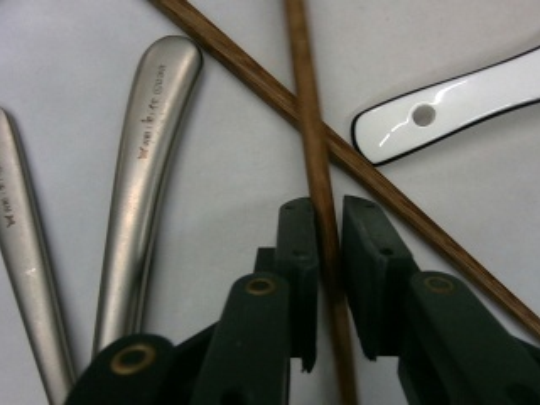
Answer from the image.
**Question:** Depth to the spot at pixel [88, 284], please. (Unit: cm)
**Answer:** 11.3 cm.

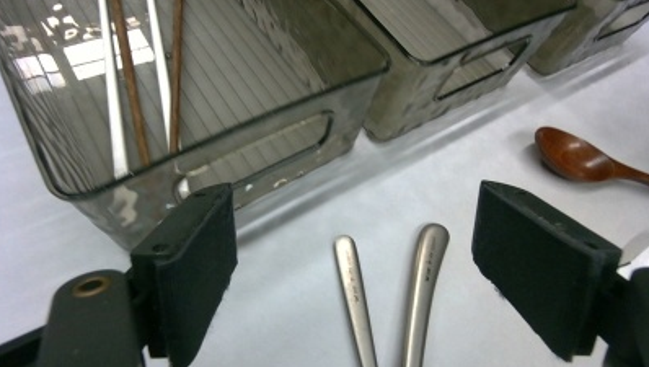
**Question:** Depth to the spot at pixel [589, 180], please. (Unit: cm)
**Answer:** 25.1 cm.

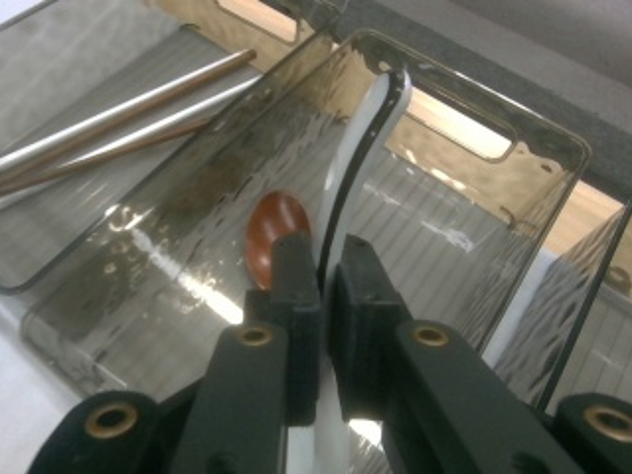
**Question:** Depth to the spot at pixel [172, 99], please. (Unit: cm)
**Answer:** 32.9 cm.

